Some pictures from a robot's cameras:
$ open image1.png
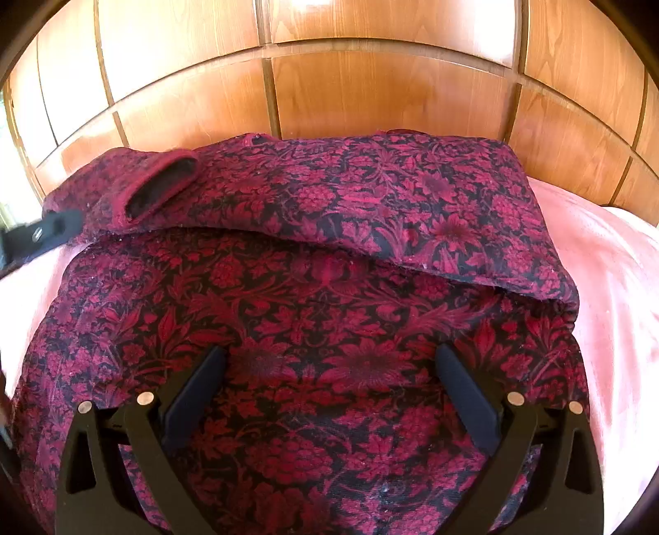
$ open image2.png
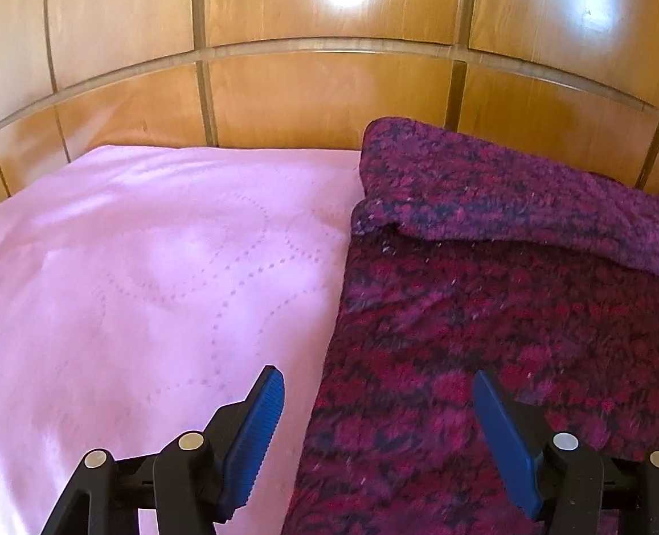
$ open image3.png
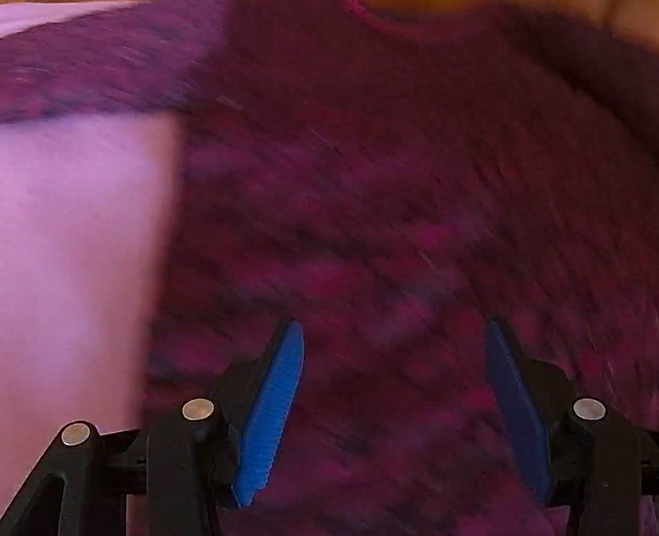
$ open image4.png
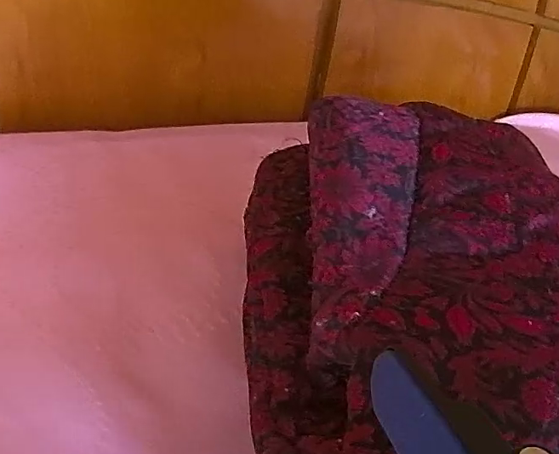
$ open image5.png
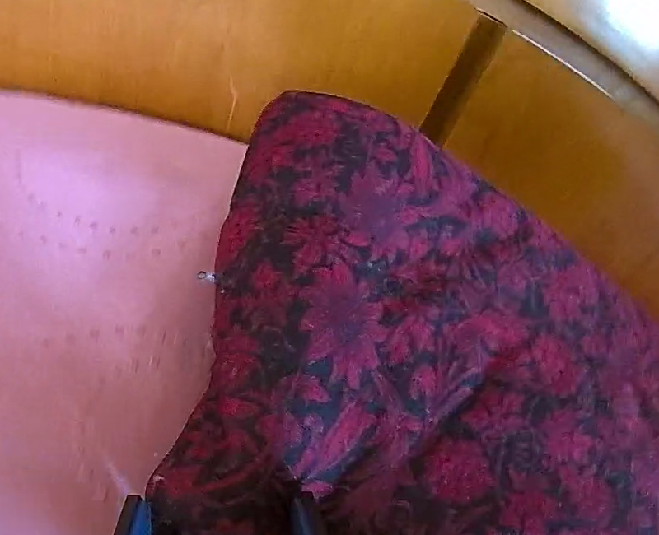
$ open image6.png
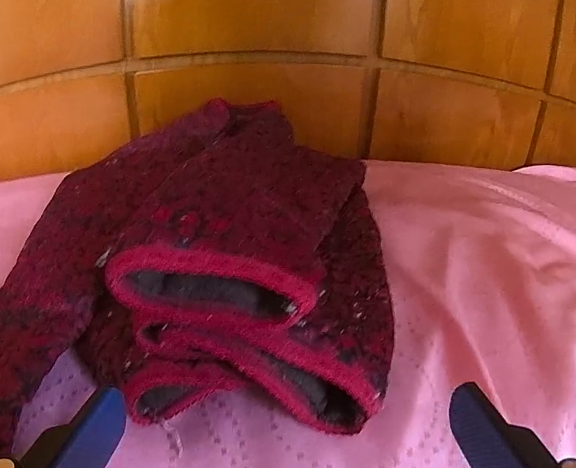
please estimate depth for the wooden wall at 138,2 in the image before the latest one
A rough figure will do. 12 inches.
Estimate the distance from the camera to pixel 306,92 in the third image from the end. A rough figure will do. 23 inches.
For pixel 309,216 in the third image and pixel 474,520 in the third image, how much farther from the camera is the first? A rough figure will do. 3 inches.
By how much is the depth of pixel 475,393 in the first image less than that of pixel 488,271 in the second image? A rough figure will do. 6 inches.
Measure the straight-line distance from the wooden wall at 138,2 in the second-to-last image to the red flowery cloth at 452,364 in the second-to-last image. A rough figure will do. 12 inches.
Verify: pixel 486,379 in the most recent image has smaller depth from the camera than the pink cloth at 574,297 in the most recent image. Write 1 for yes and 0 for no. 1
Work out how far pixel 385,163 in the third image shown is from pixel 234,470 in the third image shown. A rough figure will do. 8 inches.
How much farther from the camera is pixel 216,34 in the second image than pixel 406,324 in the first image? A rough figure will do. 11 inches.
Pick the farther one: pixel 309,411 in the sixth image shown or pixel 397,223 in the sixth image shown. Pixel 397,223 in the sixth image shown.
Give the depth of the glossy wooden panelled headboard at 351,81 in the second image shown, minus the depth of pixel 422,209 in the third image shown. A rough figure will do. 10 inches.
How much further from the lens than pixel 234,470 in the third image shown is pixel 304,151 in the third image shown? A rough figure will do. 6 inches.
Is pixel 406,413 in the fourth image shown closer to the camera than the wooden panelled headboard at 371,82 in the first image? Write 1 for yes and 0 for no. 1
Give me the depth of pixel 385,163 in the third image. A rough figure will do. 9 inches.
